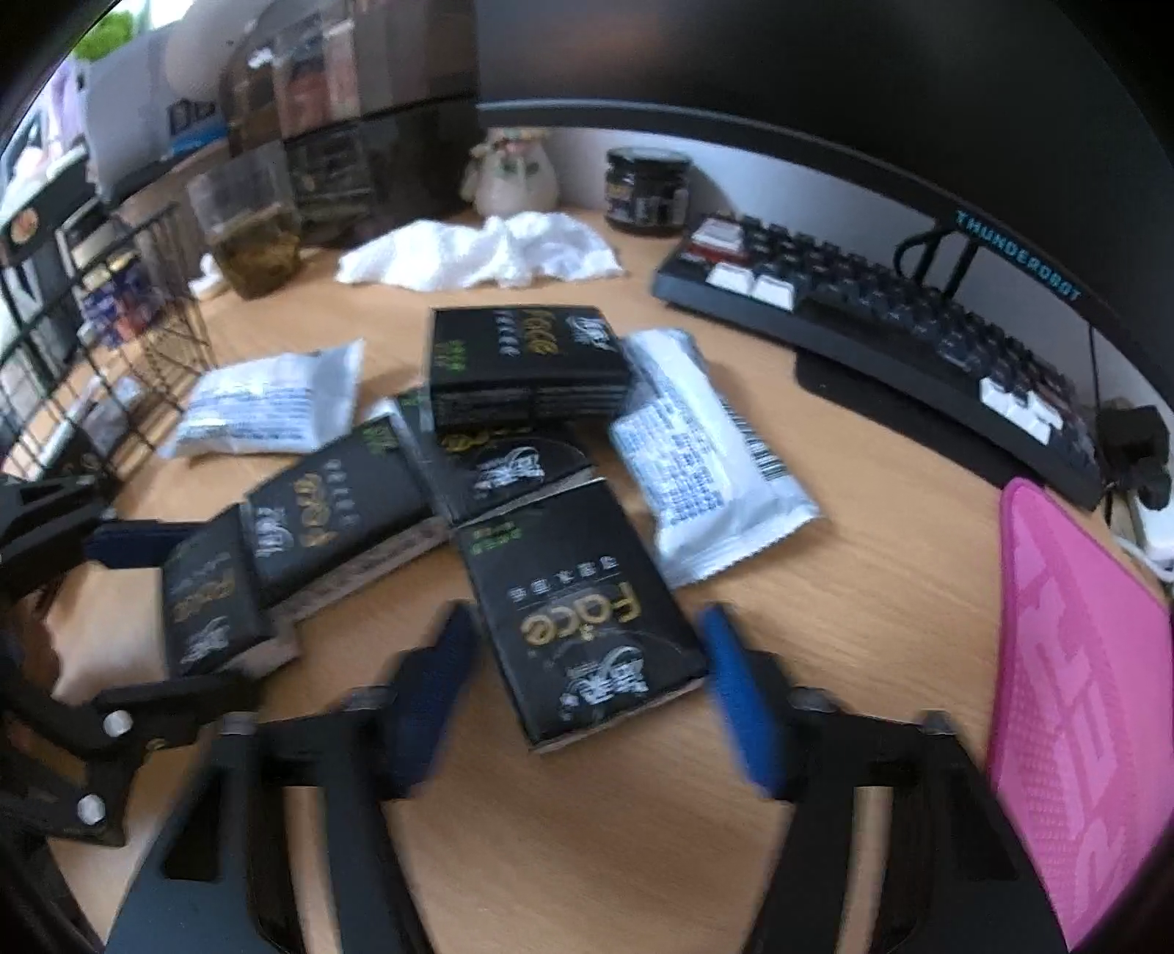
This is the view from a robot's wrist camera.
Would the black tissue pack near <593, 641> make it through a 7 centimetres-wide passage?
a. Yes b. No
a. Yes
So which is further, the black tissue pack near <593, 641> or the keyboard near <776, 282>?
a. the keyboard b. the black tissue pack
a. the keyboard
